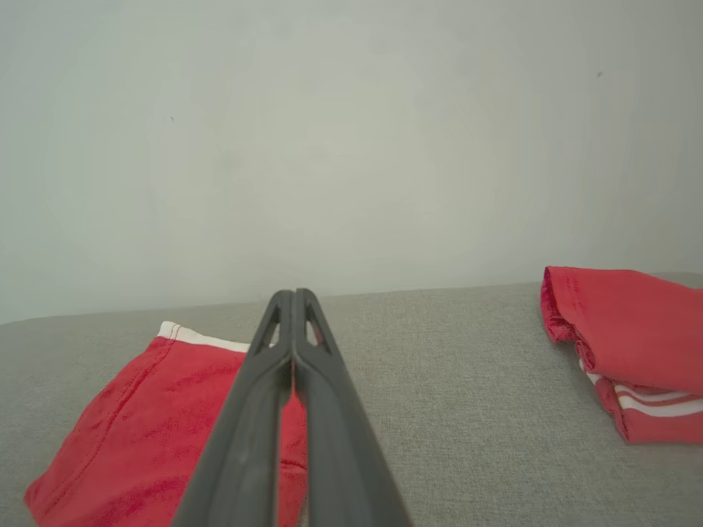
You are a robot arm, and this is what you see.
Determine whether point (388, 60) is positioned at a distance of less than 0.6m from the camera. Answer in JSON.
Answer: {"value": true}
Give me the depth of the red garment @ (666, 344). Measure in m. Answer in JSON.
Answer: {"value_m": 0.242}
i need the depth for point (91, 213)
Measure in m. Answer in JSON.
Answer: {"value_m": 0.594}
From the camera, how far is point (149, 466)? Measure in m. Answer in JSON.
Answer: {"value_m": 0.181}
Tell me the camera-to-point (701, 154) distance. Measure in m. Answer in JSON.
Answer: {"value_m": 0.491}
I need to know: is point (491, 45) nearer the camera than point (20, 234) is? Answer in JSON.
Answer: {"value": true}
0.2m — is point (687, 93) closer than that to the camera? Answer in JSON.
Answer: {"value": false}
